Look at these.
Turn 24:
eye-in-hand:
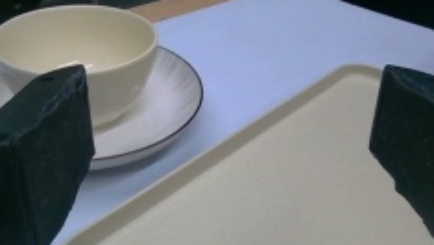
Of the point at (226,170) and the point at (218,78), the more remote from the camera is the point at (218,78).
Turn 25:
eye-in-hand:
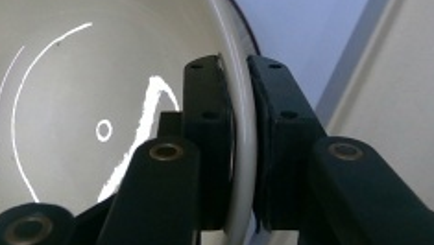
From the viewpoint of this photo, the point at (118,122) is 0.179 meters away.
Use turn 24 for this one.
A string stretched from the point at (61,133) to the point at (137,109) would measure 0.254 meters.
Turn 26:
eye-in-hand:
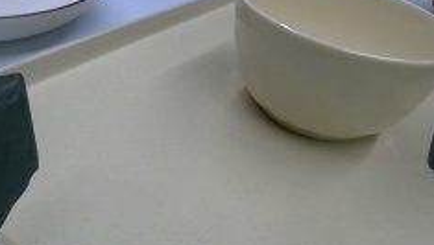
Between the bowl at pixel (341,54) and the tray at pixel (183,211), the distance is 0.092 meters.
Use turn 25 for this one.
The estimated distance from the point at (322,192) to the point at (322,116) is 0.121 meters.
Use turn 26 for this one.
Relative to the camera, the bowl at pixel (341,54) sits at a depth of 0.168 meters.
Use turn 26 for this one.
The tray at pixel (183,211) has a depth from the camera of 0.162 meters.
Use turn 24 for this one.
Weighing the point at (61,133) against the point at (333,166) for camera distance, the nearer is the point at (61,133).
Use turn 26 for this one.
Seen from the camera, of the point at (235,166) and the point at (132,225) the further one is the point at (235,166).
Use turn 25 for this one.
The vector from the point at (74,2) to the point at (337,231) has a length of 0.141 meters.
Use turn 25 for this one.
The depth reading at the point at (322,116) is 0.188 meters.
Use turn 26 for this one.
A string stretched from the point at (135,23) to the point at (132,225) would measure 0.164 meters.
